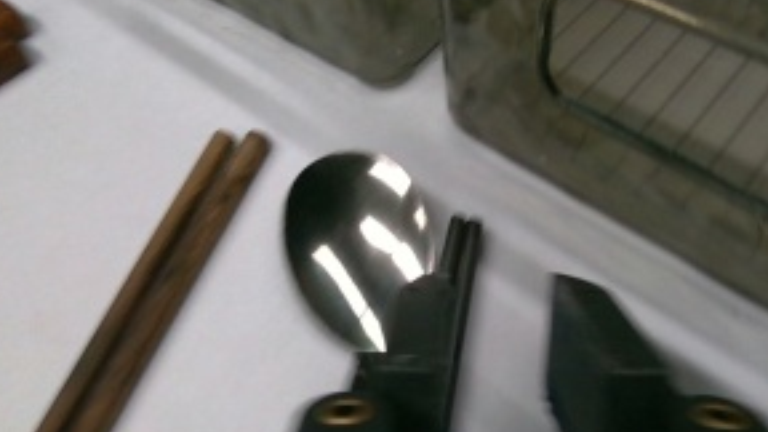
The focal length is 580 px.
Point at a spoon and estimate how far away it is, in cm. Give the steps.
Position in the image: (358, 241)
Edges: (286, 252), (433, 252)
Apparent size = 433 - 286 = 147 px
Actual size ≈ 3.7 cm
Depth = focal length × actual size / apparent size = 580 × 3.7 / 147 = 14.6 cm
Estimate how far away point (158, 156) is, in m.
0.18
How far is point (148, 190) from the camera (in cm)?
17.1
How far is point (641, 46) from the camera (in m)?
0.18
